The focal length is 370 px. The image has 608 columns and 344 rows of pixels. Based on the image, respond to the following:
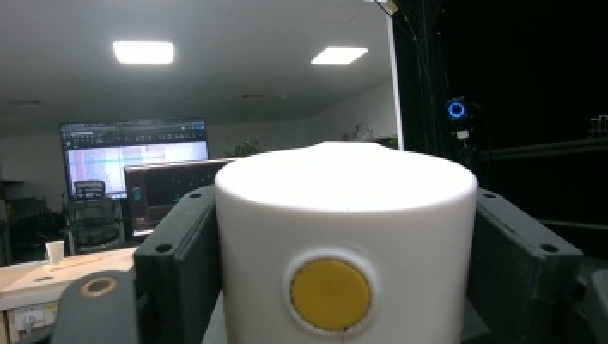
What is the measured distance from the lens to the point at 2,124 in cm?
469.6

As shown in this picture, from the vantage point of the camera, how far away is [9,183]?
4.91 m

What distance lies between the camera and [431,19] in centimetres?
137.7

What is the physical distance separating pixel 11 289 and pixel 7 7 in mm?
2392

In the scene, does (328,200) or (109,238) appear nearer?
(328,200)

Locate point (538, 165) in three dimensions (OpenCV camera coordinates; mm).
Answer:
(734, -18, 1154)

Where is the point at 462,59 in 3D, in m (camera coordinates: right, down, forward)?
(0.574, -0.406, 1.348)

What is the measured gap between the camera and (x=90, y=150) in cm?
361.0

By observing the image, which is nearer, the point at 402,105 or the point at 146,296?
the point at 146,296

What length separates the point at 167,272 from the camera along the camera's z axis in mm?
68

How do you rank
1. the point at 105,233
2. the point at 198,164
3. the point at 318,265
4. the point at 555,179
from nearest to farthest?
the point at 318,265 → the point at 555,179 → the point at 198,164 → the point at 105,233

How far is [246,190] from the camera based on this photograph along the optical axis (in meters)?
0.07

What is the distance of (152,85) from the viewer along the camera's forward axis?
431.1cm

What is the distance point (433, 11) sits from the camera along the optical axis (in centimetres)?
137.0

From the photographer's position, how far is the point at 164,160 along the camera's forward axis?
3.96 meters

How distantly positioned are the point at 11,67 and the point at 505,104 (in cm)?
408.0

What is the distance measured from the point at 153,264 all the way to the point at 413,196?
0.05 metres

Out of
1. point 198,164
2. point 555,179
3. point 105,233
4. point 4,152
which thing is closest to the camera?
point 555,179

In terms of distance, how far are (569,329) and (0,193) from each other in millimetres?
6040

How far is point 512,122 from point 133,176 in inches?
63.81

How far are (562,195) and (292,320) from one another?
4.257 ft

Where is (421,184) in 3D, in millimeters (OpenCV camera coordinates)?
(23, 3, 72)
